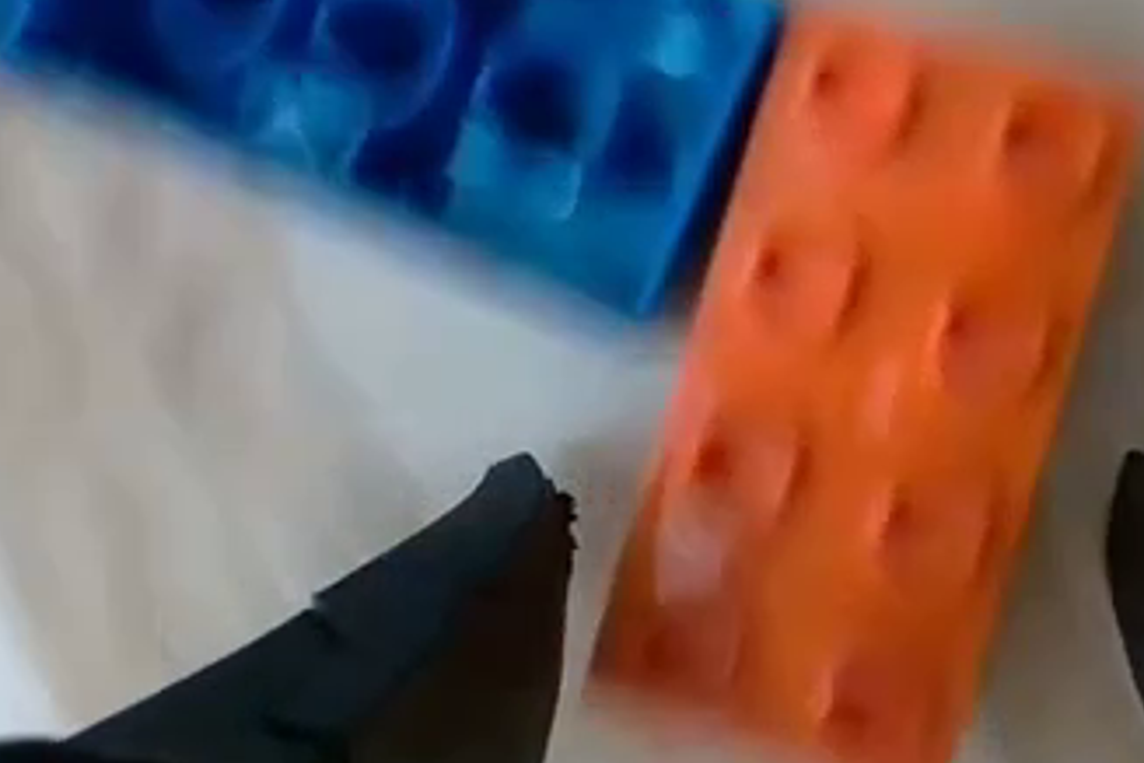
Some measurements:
Give the true size of the long orange block @ (x=911, y=257) along its longest axis. [meters] Answer: ~0.059 m
What's the long orange block @ (x=911, y=257)'s width, in meters? Answer: ~0.030 m
Tell me the distance between the camera and the long orange block @ (x=911, y=257). [meters] Answer: ~0.092 m
Estimate the camera's range to the studded blue brick @ (x=477, y=61). [meters] Answer: ~0.098 m
